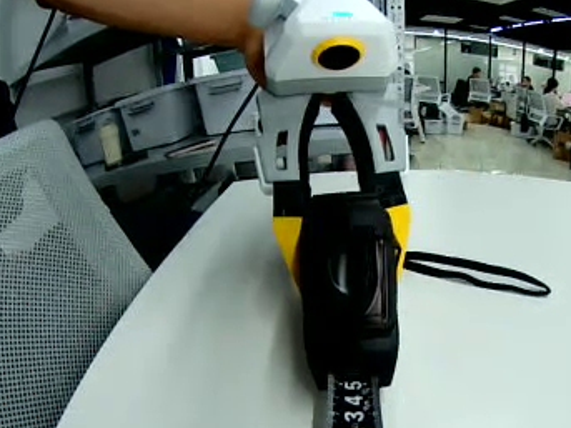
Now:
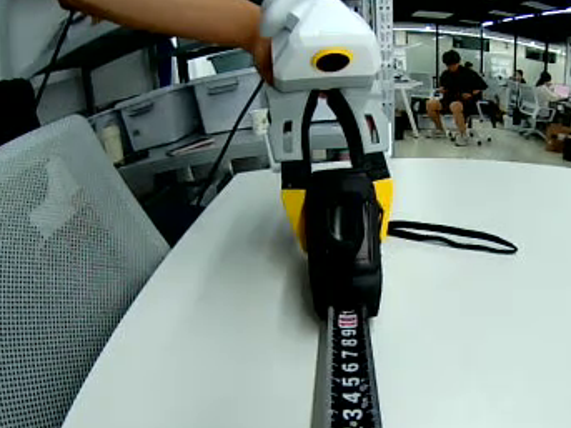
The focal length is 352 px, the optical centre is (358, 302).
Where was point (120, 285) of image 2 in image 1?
[96, 315]
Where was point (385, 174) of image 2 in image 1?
[401, 199]
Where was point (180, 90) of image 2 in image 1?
[182, 89]
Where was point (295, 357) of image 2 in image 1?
out of view
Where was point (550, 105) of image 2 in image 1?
[558, 113]
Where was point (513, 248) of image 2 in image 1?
[543, 288]
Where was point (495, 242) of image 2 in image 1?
[521, 279]
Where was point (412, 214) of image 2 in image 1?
[425, 242]
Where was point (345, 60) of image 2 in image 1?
[354, 55]
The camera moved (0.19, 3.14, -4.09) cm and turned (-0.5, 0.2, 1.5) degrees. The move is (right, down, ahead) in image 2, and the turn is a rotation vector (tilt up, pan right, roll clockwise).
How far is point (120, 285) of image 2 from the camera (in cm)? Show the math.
In image 1: (96, 315)
Lens distortion: too large to triangulate
Depth by eye ≈ 28.5 cm
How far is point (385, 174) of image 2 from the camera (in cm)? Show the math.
In image 1: (401, 199)
Lens distortion: too large to triangulate
Depth by eye ≈ 26.2 cm
